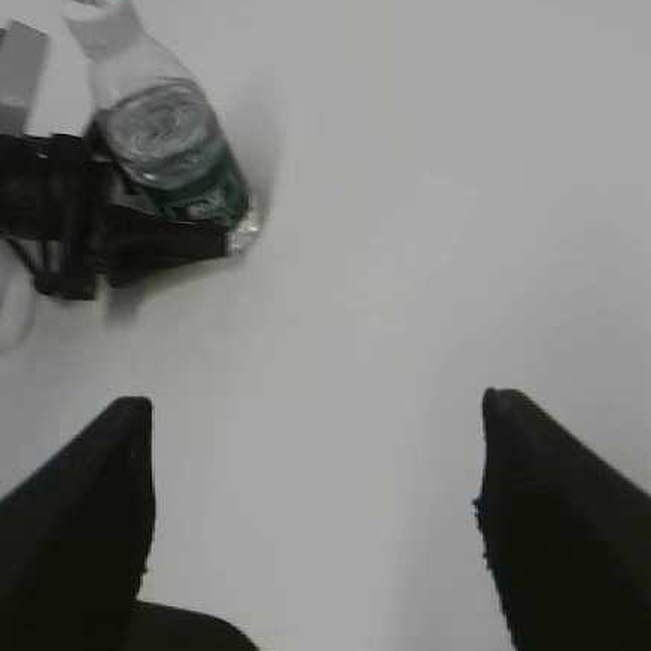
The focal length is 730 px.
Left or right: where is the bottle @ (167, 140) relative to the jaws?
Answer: Left
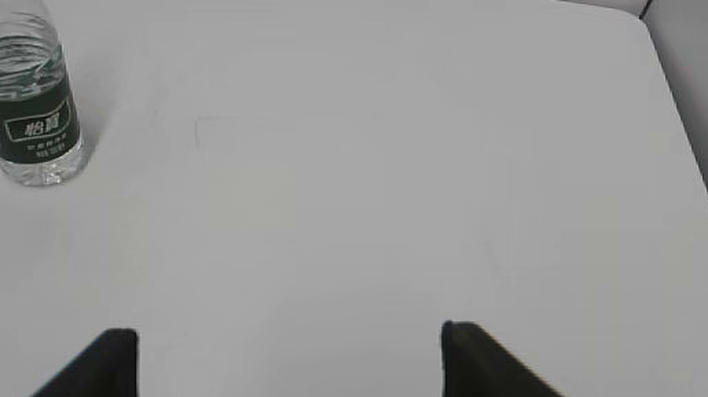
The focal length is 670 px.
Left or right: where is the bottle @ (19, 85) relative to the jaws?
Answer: Left
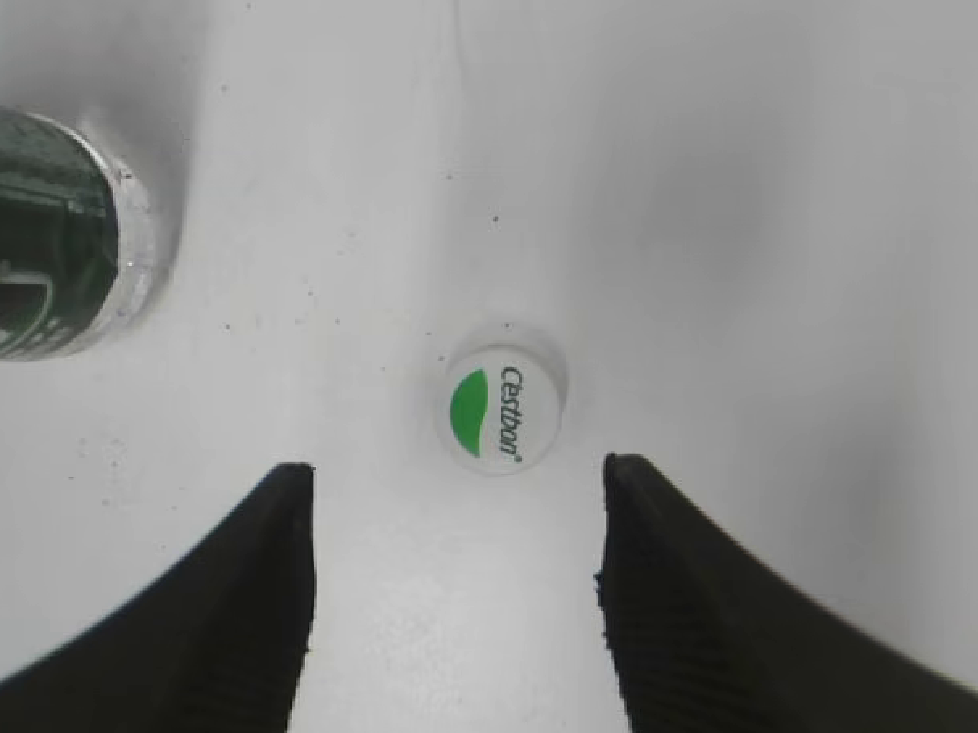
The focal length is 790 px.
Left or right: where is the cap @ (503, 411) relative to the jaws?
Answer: Right
